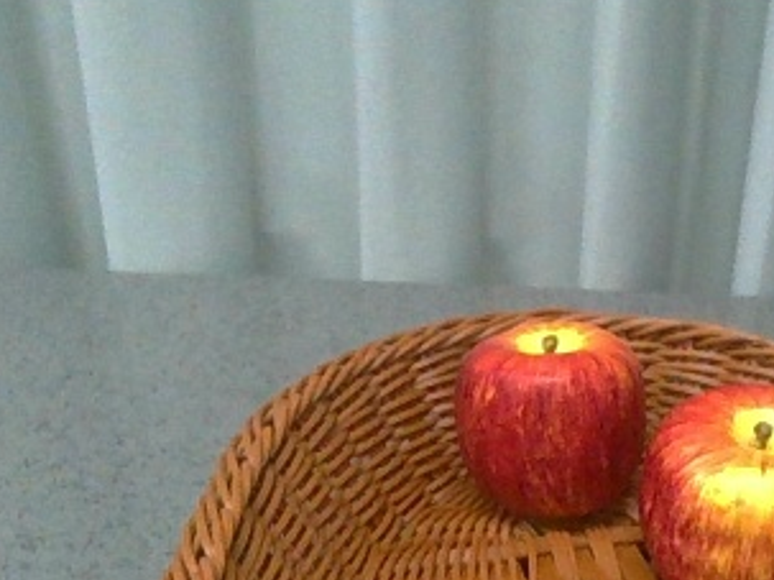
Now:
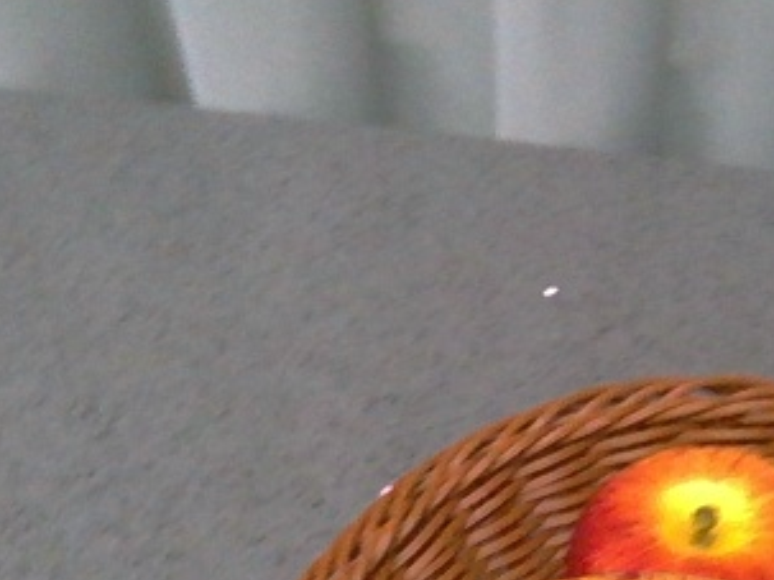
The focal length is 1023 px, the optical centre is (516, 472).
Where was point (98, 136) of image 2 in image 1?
[26, 290]
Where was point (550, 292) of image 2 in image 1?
hidden
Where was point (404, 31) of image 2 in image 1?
[281, 214]
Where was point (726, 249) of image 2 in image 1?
hidden
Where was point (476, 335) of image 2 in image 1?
hidden
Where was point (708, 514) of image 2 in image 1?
[552, 339]
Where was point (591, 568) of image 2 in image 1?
[475, 375]
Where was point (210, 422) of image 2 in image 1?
[148, 428]
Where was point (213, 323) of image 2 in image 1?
[142, 379]
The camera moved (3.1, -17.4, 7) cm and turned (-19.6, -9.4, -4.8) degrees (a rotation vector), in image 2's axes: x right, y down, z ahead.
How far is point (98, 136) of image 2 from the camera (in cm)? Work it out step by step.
Match in image 1: (26, 290)
Lens distortion: small
With the camera's turn undone = (26, 290) rotated by (19.6, 9.4, 4.8) degrees = (203, -124)
Shift in y = -124 - 136 = -260 px
Pixels from centre = -124 - 472 = -596 px
Depth = (focal length * move down - pixels from centre * move ahead) / shift = (1023 * (-17.4) - (-596) * 7) / (-260) = (-17800.2 - (-4172)) / (-260) = -13628.2 / (-260) = 52.4 cm
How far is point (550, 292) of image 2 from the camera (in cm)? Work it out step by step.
Match in image 1: hidden, so can't triangulate
Depth by eye ≈ 43.2 cm
